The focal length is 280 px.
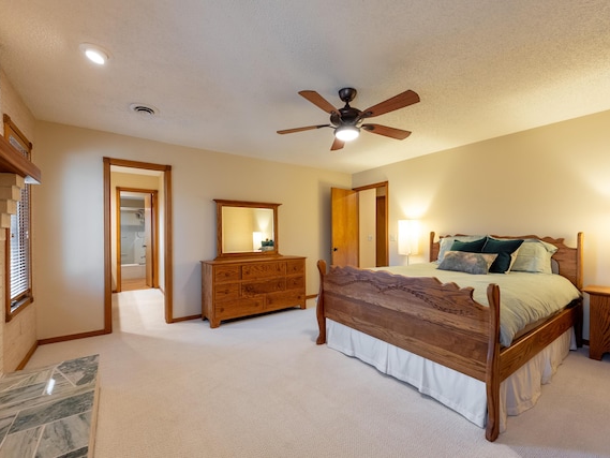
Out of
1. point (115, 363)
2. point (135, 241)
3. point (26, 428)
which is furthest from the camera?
point (135, 241)

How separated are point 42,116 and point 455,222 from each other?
5152 mm

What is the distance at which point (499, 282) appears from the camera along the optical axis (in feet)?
8.17

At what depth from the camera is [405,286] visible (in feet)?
7.27

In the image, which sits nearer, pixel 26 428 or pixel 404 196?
pixel 26 428

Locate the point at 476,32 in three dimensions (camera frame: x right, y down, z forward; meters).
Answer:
(1.05, -1.21, 1.75)

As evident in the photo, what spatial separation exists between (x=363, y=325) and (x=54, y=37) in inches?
121

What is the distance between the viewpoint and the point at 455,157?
4076 millimetres

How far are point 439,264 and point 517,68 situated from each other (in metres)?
2.13

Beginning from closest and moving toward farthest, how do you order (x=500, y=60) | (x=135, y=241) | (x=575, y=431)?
(x=575, y=431), (x=500, y=60), (x=135, y=241)

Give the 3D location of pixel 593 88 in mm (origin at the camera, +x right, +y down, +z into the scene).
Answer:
(2459, -1199, 2442)

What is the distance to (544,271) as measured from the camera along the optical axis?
3008 millimetres

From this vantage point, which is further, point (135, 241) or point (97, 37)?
point (135, 241)

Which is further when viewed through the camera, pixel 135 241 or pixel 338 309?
pixel 135 241

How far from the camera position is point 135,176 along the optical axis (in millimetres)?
5662

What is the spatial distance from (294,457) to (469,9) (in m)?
2.62

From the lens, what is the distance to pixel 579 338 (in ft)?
9.73

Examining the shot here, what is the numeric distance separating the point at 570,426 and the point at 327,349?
182cm

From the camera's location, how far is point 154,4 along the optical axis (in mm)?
1515

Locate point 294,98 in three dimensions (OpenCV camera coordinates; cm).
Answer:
(-10, -117, 254)

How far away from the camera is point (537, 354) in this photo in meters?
2.16

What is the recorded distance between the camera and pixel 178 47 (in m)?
1.86

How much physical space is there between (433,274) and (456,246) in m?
0.74
